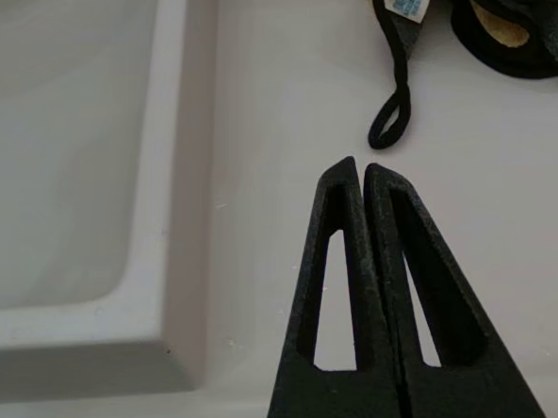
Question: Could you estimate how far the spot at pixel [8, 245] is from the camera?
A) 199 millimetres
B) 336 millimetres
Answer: B

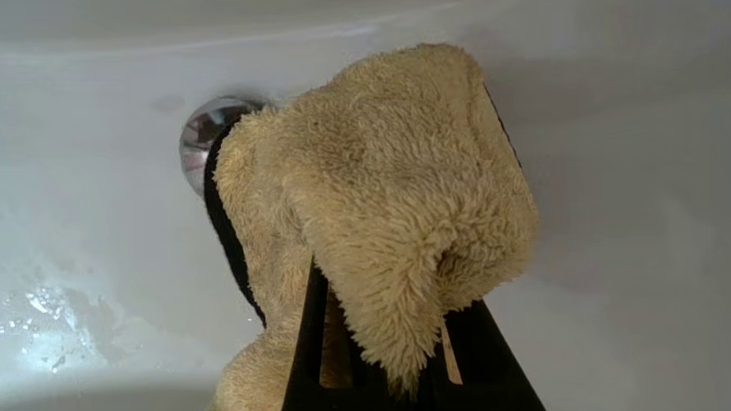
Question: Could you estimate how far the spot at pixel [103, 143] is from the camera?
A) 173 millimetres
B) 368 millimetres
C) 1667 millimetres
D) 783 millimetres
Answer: B

